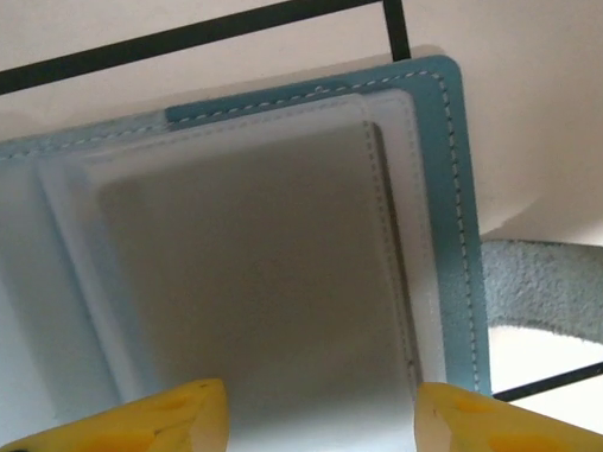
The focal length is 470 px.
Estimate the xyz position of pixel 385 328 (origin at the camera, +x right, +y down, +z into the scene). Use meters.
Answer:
(0.019, 0.023, 0.106)

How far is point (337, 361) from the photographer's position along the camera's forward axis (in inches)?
4.18

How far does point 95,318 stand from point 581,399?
0.122 m

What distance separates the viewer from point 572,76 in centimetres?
9.8

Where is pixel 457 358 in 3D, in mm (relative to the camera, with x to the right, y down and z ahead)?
(38, 32, 111)

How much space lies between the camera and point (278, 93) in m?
0.092

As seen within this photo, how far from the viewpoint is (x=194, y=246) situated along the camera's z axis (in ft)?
0.314

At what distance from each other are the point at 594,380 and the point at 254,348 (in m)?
0.090

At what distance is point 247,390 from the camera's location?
0.105 metres

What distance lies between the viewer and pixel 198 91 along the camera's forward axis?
0.092 metres

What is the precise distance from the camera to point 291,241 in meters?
0.098

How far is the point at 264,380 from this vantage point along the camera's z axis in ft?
0.345

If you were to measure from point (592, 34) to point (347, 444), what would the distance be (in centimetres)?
10.7

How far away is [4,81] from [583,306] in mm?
133

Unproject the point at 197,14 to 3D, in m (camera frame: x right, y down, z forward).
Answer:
(-0.019, -0.040, 0.089)

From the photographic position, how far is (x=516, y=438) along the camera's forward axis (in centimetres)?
6.9

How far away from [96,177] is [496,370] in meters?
0.103

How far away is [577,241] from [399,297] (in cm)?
4.5
